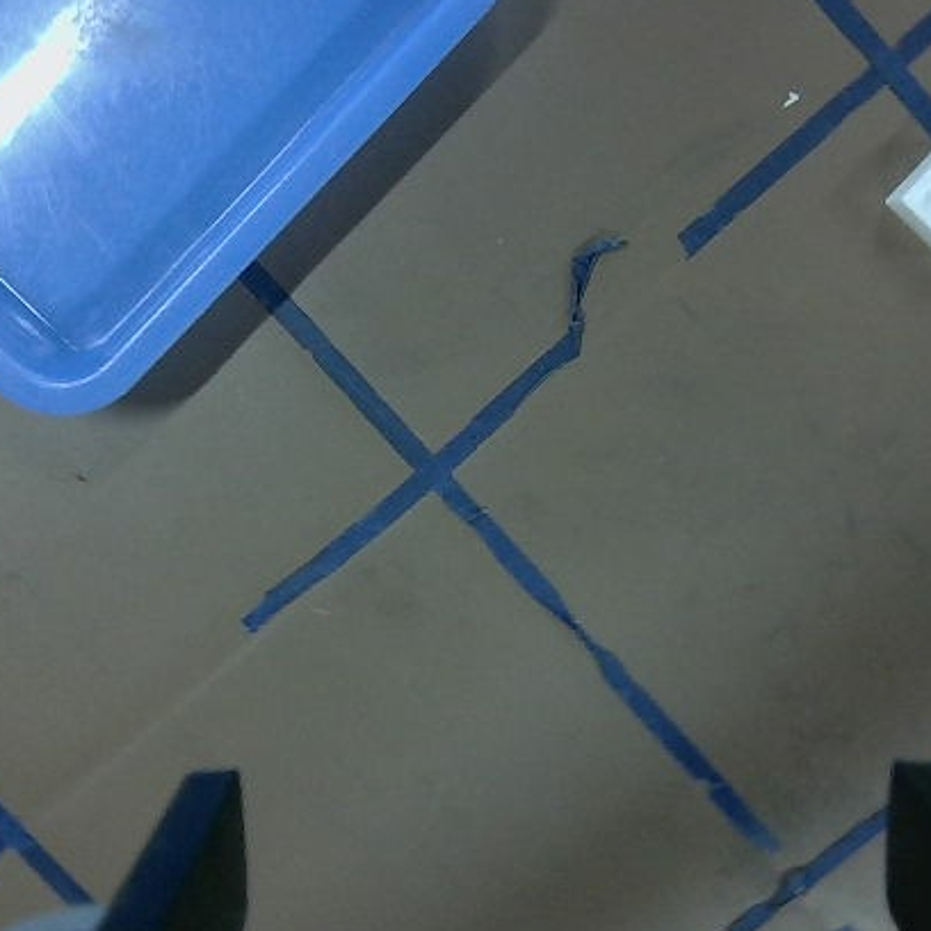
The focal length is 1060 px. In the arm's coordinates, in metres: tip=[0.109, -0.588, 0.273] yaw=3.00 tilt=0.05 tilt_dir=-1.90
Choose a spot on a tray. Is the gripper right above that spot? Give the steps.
Tray: pixel (53, 90)
Where the gripper would land: (507, 509)
Gap right in the image ≈ -0.174 m
Gap up in the image ≈ 0.171 m
Image right, in the arm's axes = (cos(yaw), sin(yaw)) = (cos(3.00), sin(3.00)) = (-0.990, 0.141)
Image up, in the arm's axes = (-sin(yaw), cos(yaw)) = (-0.141, -0.990)
Move = gap right × image right + gap up × image up = -0.174 × (-0.990, 0.141) + 0.171 × (-0.141, -0.990) = (0.148, -0.194) m
Target = tip + move = (0.109, -0.588) + (0.148, -0.194) = (0.257, -0.782) m
Length of the move = √(0.148² + (-0.194)²) = 0.244 m
Lined up (within 0.02 m)? 0.244 ≥ 0.02, so no
